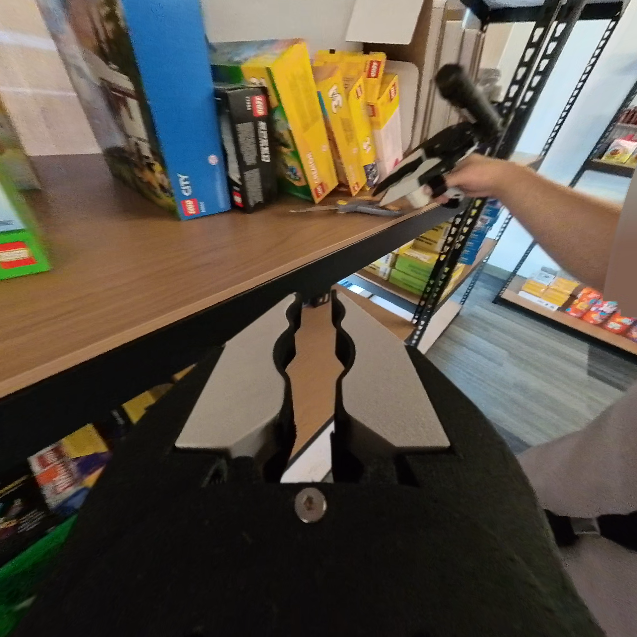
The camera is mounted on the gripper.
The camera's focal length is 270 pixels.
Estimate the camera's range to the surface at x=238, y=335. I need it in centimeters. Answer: about 10.1 cm
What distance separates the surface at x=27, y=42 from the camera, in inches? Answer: about 17.9 in
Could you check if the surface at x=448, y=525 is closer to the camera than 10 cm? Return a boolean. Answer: true
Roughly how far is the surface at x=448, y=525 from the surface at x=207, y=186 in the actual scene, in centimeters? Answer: about 40.7 cm
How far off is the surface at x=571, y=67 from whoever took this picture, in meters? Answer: about 1.966 m
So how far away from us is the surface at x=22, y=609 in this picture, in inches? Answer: about 16.2 in
